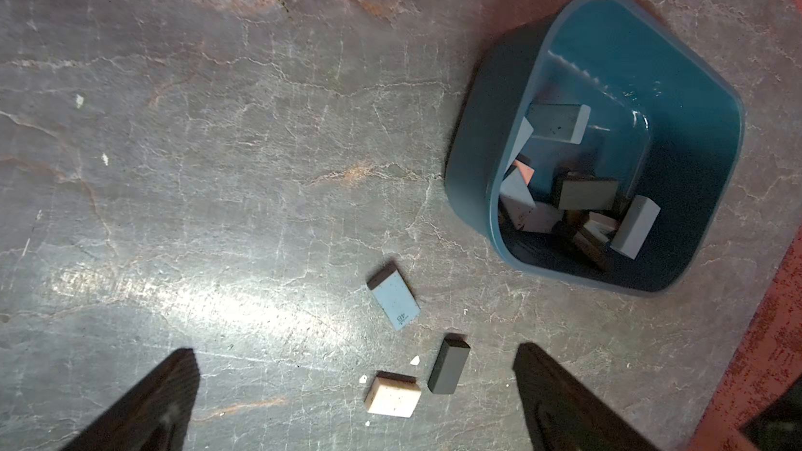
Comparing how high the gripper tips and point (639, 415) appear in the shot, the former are higher.
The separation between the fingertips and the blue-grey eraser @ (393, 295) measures 15.7 cm.
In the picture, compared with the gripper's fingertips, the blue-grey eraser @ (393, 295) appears higher.
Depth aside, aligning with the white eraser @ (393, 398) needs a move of 3.1 cm right and 18.4 cm down.
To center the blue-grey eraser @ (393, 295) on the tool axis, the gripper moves 2.8 cm right and 9.7 cm down.
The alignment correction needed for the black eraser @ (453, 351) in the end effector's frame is 8.5 cm right and 16.5 cm down.
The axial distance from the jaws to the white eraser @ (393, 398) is 10.0 cm.
